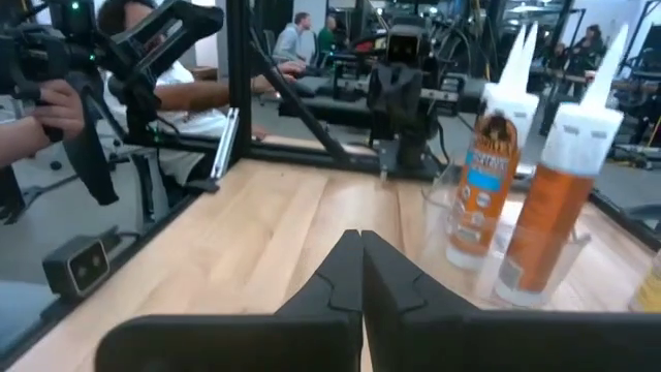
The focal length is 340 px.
distance from camera to the spot at column 271, row 218?
20.1 inches

Give an estimate of the distance between the spot at column 271, row 218 and the spot at column 134, row 86.
17.8 inches

is the spot at column 134, row 86 further away than 16 inches from cam
yes

